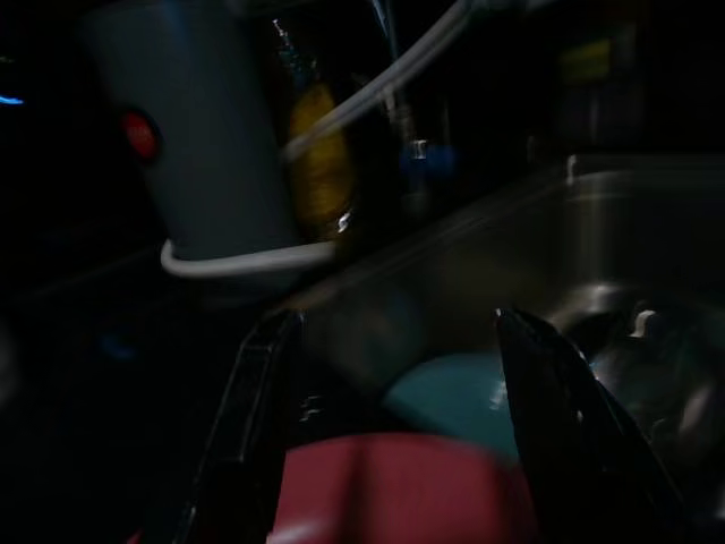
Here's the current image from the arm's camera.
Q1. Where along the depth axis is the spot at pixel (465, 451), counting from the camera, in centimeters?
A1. The estimated depth of the spot at pixel (465, 451) from the camera is 18.7 cm.

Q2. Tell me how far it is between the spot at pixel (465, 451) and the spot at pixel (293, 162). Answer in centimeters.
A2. The distance of the spot at pixel (465, 451) from the spot at pixel (293, 162) is about 35.2 cm.

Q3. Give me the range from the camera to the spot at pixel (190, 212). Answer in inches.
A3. From where the picture was taken, the spot at pixel (190, 212) is about 14.6 in away.

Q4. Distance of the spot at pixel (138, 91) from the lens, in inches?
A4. In this image, the depth of the spot at pixel (138, 91) is roughly 13.2 in.

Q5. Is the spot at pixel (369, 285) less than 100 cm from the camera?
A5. Yes.

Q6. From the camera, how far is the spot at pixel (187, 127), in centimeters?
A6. Relative to the camera, the spot at pixel (187, 127) sits at a depth of 34.3 cm.

